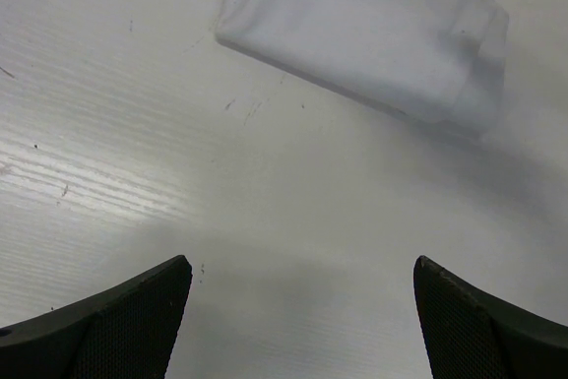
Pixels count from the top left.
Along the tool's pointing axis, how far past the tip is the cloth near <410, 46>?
16 cm
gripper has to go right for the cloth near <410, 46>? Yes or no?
yes
